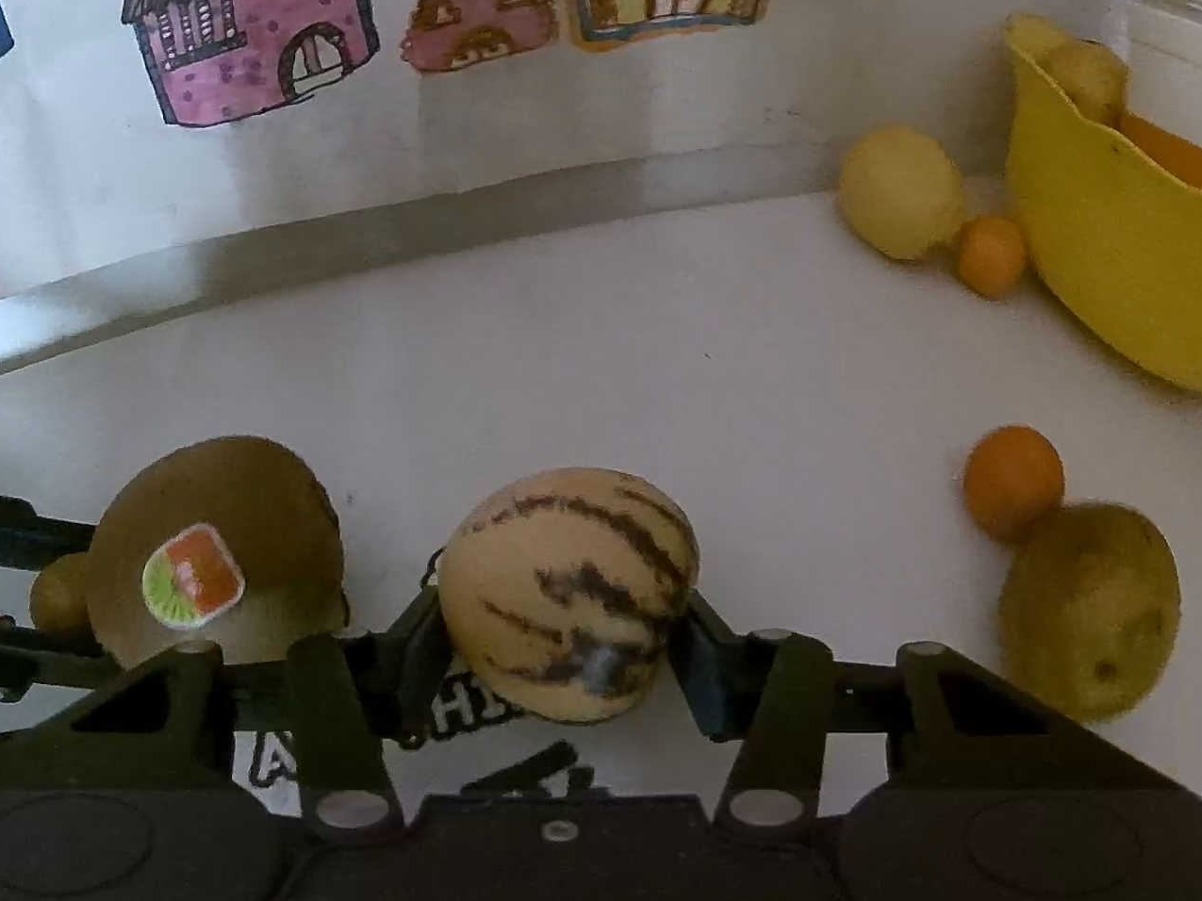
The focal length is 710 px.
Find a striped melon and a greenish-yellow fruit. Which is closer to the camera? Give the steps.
Striped melon: pixel (565, 584), depth: about 11.0 cm
Greenish-yellow fruit: pixel (900, 197), depth: about 24.5 cm
Comparison: 11.0 < 24.5
Answer: striped melon
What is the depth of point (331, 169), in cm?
21.2
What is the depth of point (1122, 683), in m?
0.11
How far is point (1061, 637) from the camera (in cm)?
12.4
